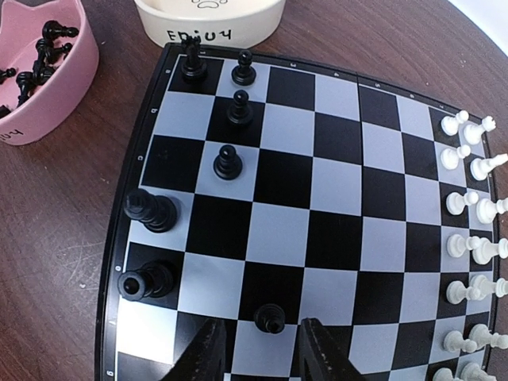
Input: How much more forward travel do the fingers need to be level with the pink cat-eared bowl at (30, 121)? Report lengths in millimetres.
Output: 79 millimetres
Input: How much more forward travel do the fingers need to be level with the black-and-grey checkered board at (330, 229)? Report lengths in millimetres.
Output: 61 millimetres
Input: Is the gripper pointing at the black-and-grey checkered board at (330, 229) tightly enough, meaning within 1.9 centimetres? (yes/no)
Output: no
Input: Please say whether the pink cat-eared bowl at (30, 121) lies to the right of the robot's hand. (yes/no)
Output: no
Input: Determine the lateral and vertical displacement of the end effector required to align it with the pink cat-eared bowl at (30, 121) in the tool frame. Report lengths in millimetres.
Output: left: 158 millimetres, up: 75 millimetres
